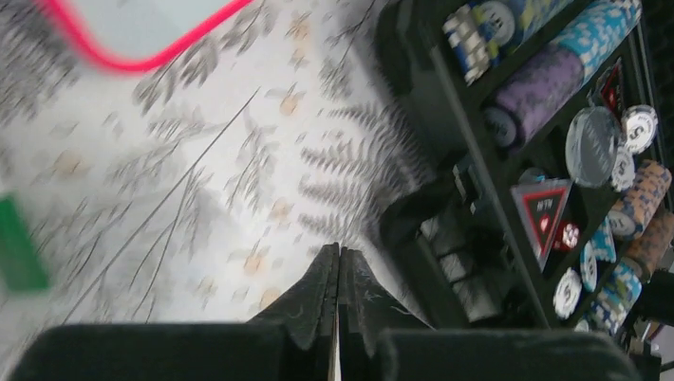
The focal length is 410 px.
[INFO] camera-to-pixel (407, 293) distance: 28.3 cm
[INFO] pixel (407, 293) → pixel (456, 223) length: 6.1 cm
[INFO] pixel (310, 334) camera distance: 7.0 cm
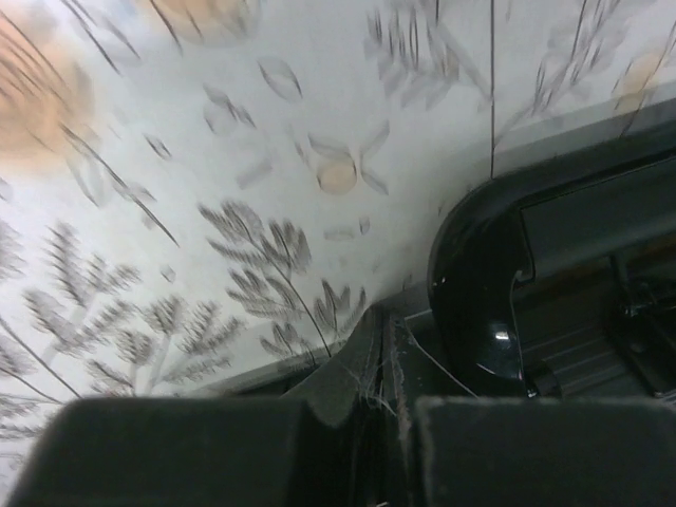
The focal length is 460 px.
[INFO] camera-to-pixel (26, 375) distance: 13.3 cm
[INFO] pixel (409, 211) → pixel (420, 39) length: 4.5 cm
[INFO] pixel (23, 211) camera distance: 9.7 cm
